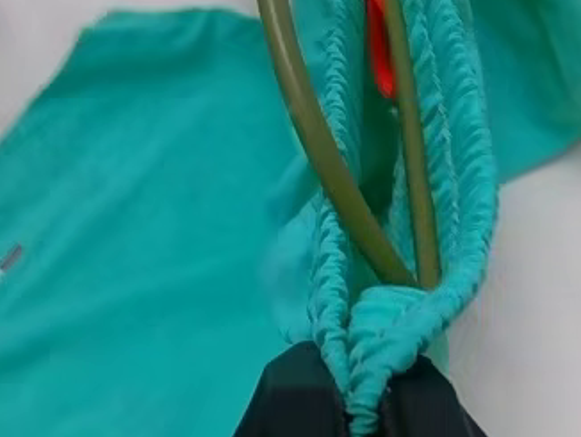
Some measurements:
Tell me whether the bunched elastic at pixel 364,387 is closer to the camera than the point at 556,386. (yes/no)
Yes

In the actual world, the bunched elastic at pixel 364,387 is how far from the point at 211,338 in centimeters? Round it. Just the number.
18

please estimate depth for the point at 159,309
[centimeters] Round it. Just the number.
25

Which is farther out, the point at 211,338 or the point at 435,327?
point at 211,338

Estimate the camera's range to the point at 155,268. [centimeters] Round it. Just the number.
26

